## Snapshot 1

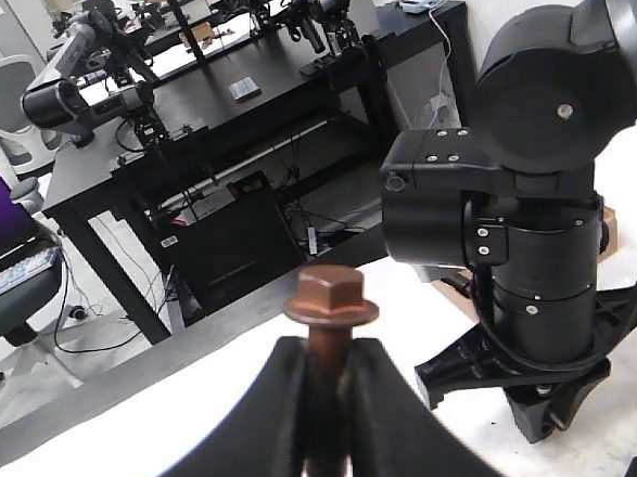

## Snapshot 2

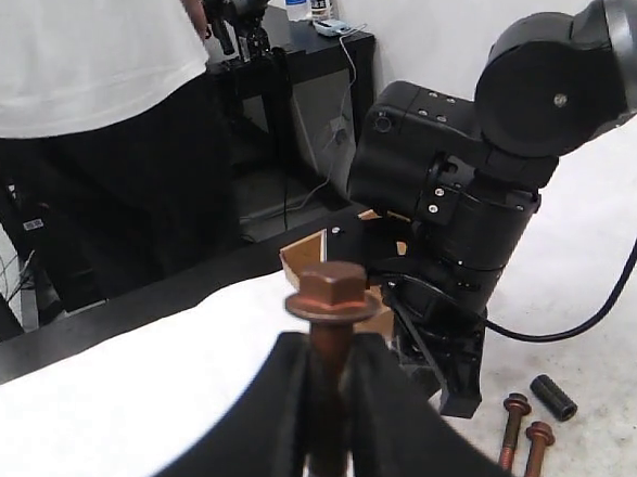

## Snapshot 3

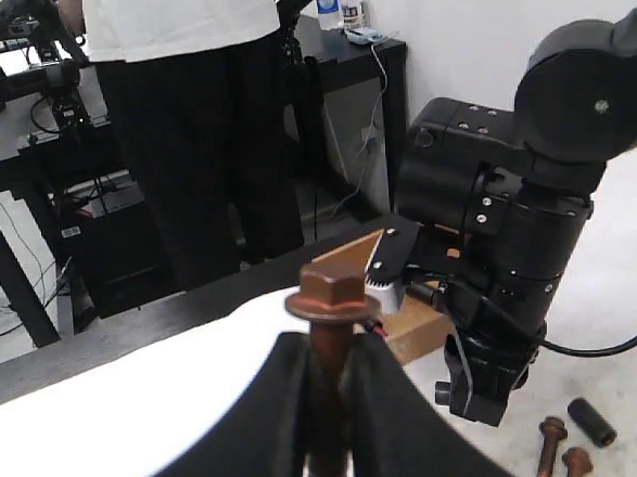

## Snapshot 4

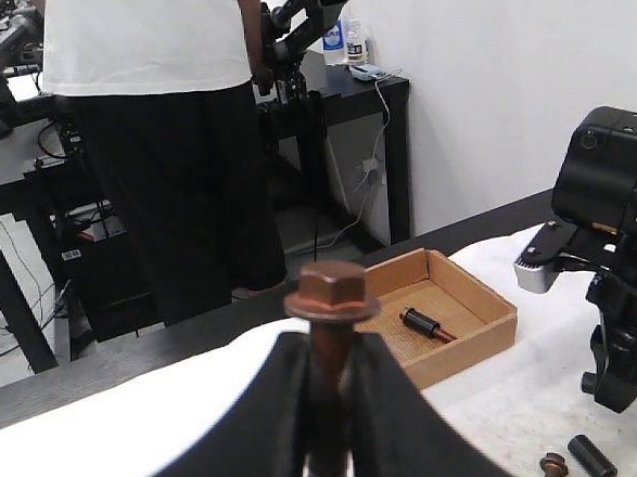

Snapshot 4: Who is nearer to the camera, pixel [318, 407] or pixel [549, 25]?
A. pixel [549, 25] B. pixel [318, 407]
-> B
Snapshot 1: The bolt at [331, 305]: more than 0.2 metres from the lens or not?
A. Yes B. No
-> B
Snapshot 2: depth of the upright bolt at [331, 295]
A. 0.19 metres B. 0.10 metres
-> B
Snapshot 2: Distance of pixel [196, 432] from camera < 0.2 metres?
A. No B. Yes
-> A
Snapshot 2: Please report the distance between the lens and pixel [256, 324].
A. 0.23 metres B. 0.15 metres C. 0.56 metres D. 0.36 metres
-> C
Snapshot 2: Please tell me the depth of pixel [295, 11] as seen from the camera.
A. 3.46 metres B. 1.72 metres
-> B
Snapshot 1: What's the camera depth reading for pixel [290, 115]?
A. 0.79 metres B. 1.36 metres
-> B
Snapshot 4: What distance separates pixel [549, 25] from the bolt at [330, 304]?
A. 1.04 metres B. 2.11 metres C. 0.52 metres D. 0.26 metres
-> A
